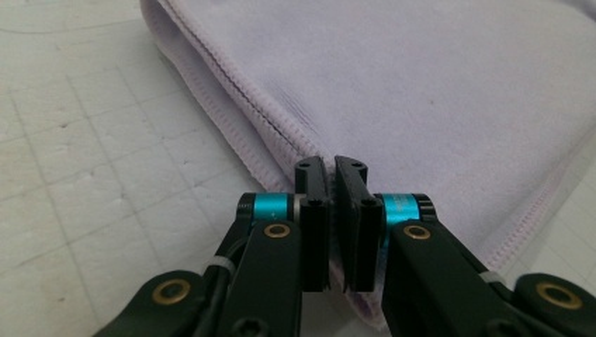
In this image, the depth of the spot at pixel [302, 201] is roughly 0.08 m.
For the spot at pixel [315, 94] versus the spot at pixel [577, 174], the deeper object is the spot at pixel [577, 174].
The z-distance from the camera to the spot at pixel [440, 120] is 0.16 m.
